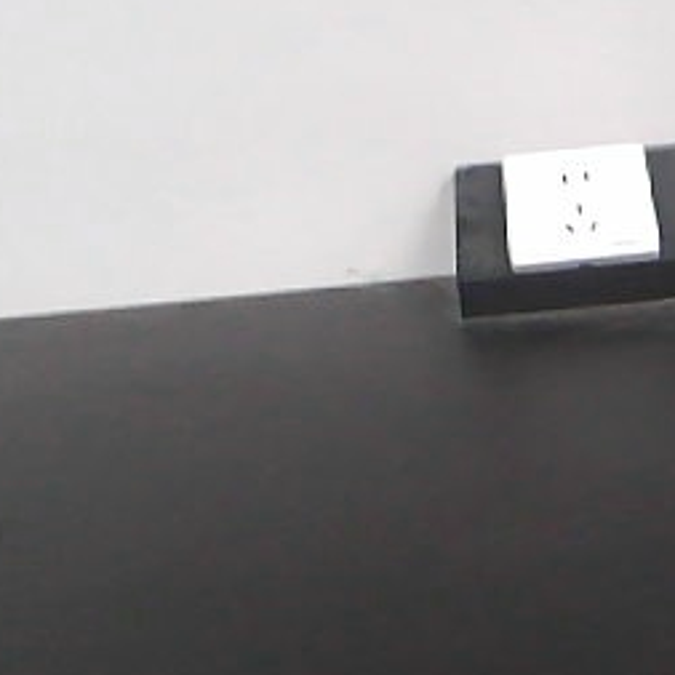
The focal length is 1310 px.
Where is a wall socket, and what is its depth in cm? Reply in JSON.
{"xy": [577, 206], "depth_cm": 76.4}
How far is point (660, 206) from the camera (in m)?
0.760
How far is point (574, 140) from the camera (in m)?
0.803
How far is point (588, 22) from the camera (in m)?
0.775
